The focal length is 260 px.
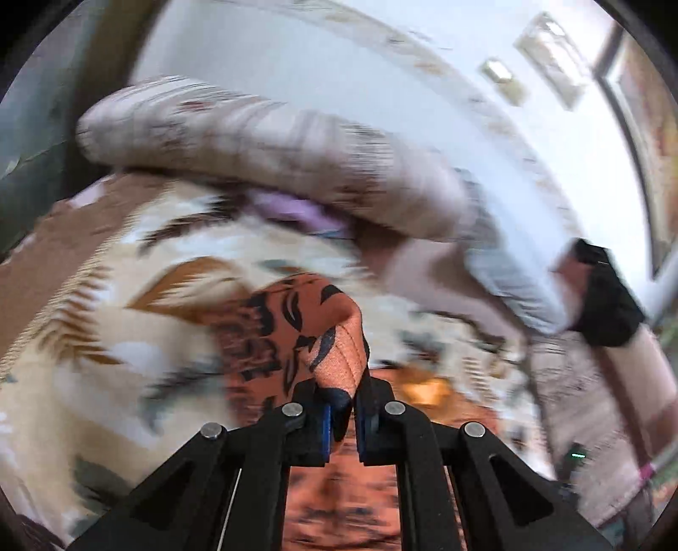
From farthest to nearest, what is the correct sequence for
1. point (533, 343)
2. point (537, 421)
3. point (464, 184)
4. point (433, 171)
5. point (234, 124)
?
point (533, 343), point (537, 421), point (464, 184), point (433, 171), point (234, 124)

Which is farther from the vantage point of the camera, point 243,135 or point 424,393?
point 424,393

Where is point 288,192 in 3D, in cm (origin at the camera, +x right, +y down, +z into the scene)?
(-8.1, -16.1, 39.8)

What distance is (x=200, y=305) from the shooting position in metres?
0.286

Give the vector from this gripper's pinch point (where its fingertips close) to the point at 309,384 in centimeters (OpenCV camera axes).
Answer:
(-1.1, 0.1, -3.6)

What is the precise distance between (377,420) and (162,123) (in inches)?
17.20

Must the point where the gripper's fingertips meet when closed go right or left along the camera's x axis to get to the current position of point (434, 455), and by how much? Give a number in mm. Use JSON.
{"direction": "right", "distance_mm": 26}

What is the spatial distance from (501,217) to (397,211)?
44.1 centimetres

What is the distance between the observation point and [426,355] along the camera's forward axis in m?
0.491

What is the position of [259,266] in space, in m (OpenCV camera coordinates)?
(-0.120, -0.038, 0.390)

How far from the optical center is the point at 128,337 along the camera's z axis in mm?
206

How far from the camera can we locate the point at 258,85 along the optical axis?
55.7 centimetres

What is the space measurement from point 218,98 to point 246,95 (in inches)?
3.35

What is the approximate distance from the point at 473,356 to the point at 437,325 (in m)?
0.143

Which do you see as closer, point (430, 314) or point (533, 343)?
point (430, 314)

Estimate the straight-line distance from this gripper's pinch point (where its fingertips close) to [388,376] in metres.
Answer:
0.272

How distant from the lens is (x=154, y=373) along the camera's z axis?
20.3 centimetres

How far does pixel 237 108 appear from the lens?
0.984ft

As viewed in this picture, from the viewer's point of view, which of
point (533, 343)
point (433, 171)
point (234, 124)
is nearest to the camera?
point (234, 124)

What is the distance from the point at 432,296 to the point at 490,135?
1.890 feet

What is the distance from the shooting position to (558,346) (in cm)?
70.3

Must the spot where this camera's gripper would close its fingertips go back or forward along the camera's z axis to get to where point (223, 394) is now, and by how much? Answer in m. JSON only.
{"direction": "forward", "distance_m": 0.103}

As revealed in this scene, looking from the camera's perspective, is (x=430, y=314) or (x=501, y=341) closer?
(x=430, y=314)

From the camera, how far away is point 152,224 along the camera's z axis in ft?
1.017

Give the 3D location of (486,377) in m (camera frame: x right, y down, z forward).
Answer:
(0.386, 0.225, 0.570)

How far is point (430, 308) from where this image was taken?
0.623 meters

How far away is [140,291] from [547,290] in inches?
37.30
